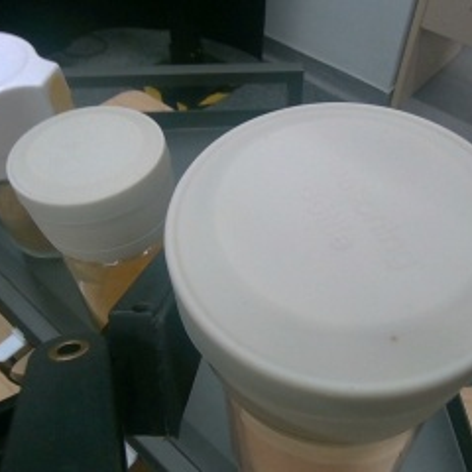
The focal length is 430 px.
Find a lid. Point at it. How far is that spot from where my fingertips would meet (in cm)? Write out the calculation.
Where the fingertips would meet: pixel (325, 261), depth ≈ 11.2 cm
Lid: pixel (89, 166), depth ≈ 14.4 cm
Forward = object depth - fingertip depth = 14.4 - 11.2 = 3.2 cm
Right of the fingertips ≈ -7.7 cm
Down from the fingertips ≈ -3.0 cm
Total distance = √(forward² + right² + down²) = √(3.2² + (-7.7)² + (-3.0)²) = 8.9 cm
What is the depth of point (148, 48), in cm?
167.3
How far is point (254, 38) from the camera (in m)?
1.544
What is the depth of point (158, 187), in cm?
15.1
